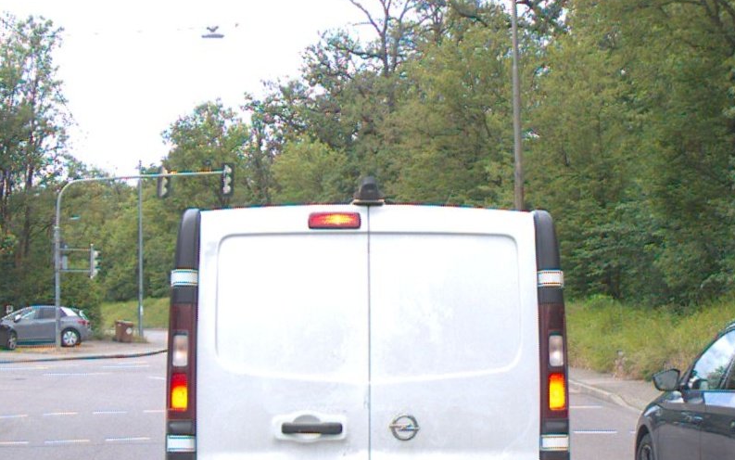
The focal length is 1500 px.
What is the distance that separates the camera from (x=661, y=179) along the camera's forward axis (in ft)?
114

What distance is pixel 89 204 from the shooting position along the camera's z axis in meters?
69.3

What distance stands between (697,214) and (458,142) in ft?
114

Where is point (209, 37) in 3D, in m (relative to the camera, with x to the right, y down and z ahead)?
(-3.52, -4.10, 33.71)

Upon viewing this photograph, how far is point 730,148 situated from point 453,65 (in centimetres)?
3473

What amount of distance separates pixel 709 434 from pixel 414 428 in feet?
10.4

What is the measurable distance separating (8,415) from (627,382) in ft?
34.4

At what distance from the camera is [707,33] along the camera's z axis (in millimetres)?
37116

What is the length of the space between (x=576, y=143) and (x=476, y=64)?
2346cm

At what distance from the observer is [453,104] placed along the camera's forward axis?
6828 cm

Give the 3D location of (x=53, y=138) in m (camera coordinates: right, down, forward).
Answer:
(-14.37, -3.95, 68.74)

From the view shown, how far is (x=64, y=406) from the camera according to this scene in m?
22.6

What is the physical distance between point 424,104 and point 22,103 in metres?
19.2

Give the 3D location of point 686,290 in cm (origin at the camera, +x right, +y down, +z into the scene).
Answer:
(837, 153, 3919)

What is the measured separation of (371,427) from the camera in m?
6.50

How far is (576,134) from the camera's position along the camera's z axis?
44.7m

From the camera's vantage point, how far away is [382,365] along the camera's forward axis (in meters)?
6.51

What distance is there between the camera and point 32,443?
56.0 ft
